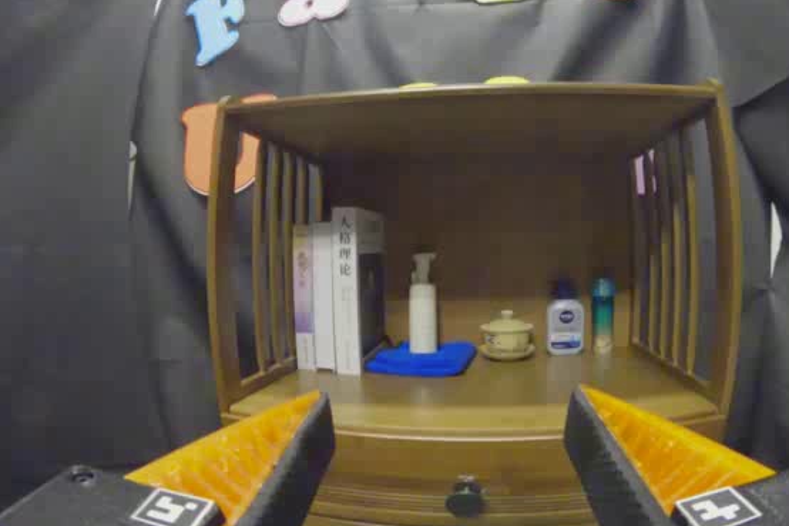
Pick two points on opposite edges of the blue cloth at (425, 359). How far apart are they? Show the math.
Actual size ≈ 15.1 cm
Endpoints: (372, 359), (473, 359)
Apparent size = 473 − 372 = 101 px
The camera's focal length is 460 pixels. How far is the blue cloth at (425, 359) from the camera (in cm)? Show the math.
Distance from the camera = focal length × actual size / apparent size = 460 × 15.1 / 101 = 68.8 cm
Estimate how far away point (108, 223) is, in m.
1.020
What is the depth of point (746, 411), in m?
0.927
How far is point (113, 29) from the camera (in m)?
1.021
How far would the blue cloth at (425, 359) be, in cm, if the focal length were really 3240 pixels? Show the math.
Distance from the camera = focal length × actual size / apparent size = 3240 × 15.1 / 101 = 484.4 cm
